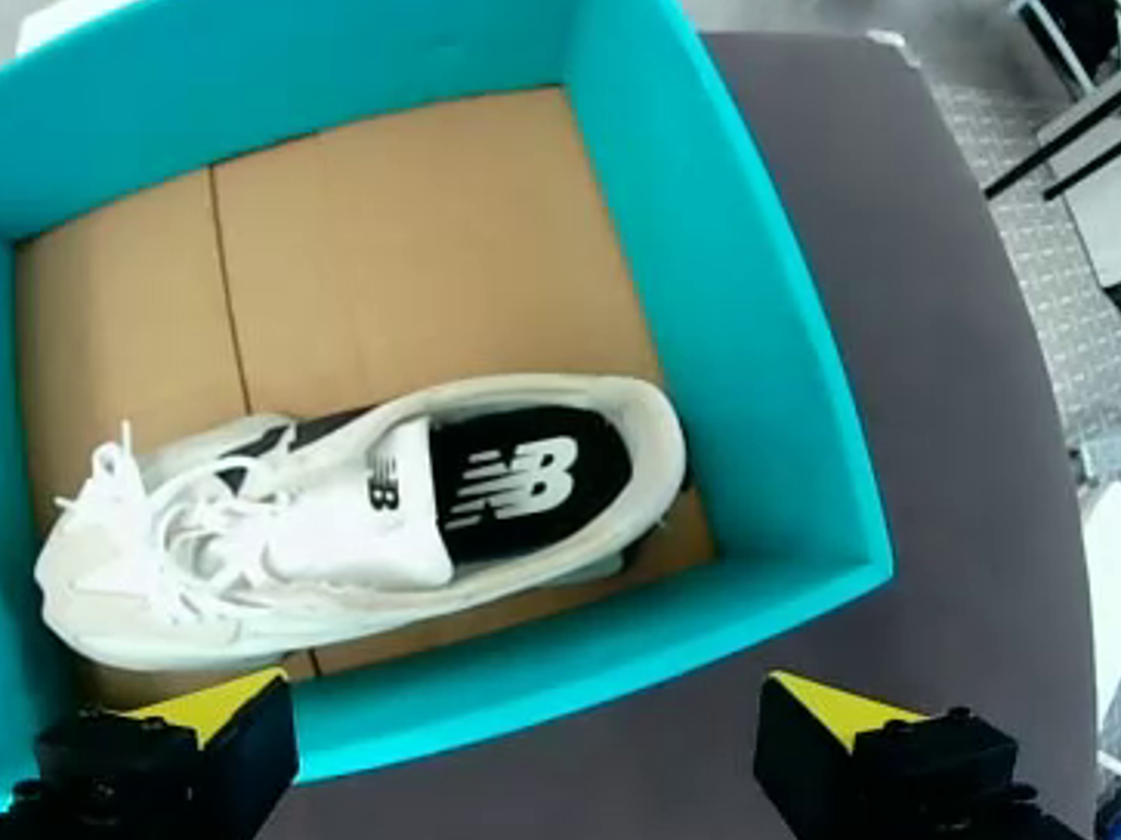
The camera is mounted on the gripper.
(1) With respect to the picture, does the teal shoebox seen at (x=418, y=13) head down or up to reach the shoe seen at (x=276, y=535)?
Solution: down
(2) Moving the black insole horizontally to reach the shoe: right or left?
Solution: left
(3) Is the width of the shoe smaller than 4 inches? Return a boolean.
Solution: true
